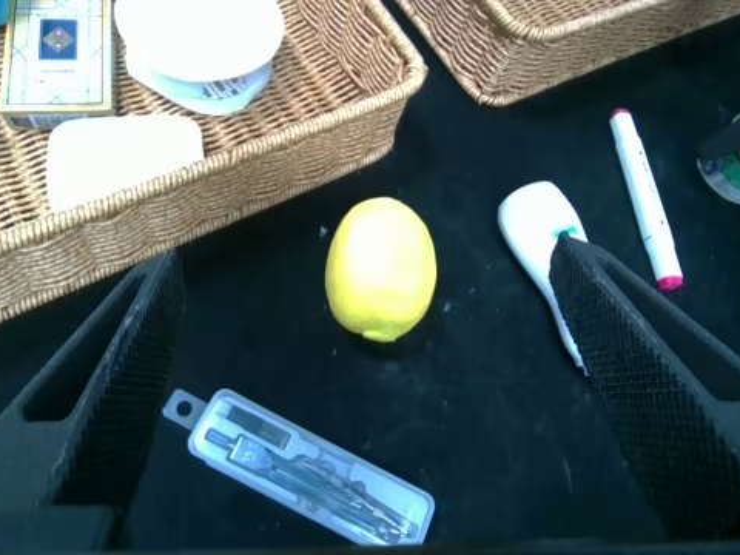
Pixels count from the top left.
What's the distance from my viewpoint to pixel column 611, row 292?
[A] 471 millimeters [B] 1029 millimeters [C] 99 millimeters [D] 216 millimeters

[C]

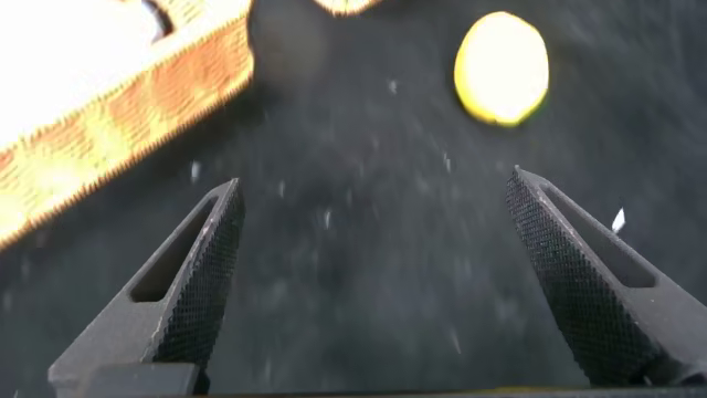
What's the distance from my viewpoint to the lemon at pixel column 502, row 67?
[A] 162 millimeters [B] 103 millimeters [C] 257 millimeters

[C]

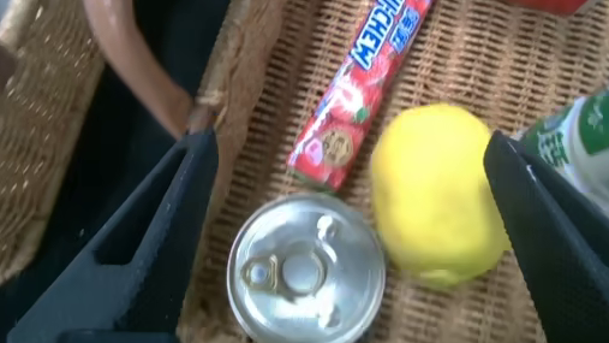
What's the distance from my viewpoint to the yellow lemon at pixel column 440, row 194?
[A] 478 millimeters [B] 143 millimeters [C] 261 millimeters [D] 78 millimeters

[B]

